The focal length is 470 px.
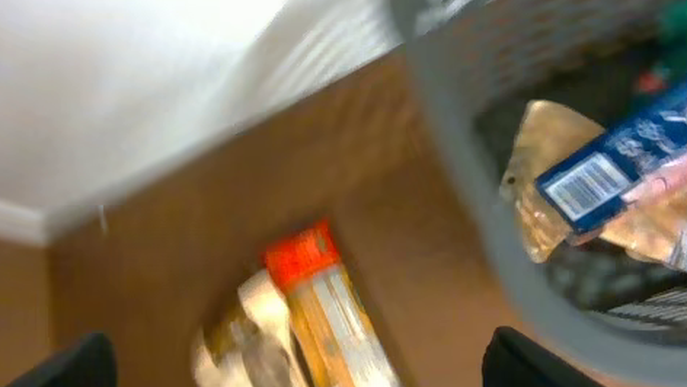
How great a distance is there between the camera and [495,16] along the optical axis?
0.497 meters

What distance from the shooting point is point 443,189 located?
0.546m

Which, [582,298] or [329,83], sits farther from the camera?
[329,83]

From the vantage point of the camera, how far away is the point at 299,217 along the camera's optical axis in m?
0.589

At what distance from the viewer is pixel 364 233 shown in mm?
558

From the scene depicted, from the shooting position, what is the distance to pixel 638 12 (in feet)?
1.605

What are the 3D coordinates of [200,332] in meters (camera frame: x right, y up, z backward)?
(-0.179, -0.173, -0.581)

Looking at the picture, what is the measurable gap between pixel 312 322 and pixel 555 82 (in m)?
0.363

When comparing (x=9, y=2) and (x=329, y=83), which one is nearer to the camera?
(x=9, y=2)

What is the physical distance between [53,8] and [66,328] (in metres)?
0.452

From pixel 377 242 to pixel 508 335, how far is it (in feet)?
1.512

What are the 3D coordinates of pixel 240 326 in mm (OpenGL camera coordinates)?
(-115, -149, -524)

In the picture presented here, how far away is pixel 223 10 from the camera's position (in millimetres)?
467

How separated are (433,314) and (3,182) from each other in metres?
0.569

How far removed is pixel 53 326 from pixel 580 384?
75.1cm

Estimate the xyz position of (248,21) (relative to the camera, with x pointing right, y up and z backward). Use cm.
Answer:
(-10.1, 18.2, -49.0)

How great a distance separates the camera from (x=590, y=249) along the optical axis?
45.0 cm

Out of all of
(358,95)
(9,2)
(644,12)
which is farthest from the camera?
(358,95)

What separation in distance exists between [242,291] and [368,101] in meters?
0.284

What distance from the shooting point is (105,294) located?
64.0 cm

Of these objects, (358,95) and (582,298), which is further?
(358,95)

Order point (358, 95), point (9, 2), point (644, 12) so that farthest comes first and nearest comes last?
point (358, 95) > point (644, 12) > point (9, 2)

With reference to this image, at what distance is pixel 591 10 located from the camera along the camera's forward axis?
1.605 ft
